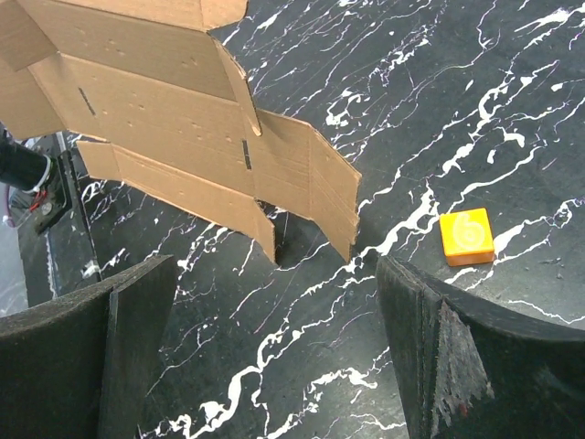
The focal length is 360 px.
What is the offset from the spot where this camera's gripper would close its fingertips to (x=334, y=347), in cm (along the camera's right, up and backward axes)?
(3.9, -7.6, -11.9)

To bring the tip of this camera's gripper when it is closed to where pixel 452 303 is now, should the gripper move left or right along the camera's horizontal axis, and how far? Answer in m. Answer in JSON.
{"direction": "right", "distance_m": 0.048}

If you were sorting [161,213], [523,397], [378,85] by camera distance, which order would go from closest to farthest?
[523,397] → [378,85] → [161,213]

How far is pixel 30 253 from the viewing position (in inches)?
20.03

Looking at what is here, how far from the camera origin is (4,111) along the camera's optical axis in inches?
12.80

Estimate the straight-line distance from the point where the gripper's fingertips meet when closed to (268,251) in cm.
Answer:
16.8

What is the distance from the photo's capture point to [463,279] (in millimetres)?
244

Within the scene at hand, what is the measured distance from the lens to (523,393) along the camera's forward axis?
6.1cm

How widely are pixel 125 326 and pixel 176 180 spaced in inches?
10.16

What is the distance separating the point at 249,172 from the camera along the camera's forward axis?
0.282 meters

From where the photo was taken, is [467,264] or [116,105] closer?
[467,264]

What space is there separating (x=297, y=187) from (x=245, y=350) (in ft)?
0.472

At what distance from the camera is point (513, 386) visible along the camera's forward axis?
2.44 inches

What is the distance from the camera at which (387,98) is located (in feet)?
1.059

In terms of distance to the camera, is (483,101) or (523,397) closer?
(523,397)

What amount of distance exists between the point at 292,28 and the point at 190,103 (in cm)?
22.4

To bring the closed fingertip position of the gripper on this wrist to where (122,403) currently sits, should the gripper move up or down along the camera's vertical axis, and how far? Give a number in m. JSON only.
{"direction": "down", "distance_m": 0.035}

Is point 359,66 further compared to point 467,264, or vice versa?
point 359,66

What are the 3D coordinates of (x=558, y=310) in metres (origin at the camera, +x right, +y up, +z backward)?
(0.160, -0.053, -0.215)

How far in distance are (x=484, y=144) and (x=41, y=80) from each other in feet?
1.243

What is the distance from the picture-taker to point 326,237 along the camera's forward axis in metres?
0.301

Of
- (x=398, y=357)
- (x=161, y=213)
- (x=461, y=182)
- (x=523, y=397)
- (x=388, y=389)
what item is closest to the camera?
(x=523, y=397)

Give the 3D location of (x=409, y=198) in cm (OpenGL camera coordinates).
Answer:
(9.1, 1.9, -28.1)

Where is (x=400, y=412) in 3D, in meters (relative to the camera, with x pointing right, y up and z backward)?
(0.071, -0.125, -0.234)

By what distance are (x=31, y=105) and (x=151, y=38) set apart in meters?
0.188

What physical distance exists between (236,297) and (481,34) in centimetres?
31.1

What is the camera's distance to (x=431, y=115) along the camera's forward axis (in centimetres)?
29.7
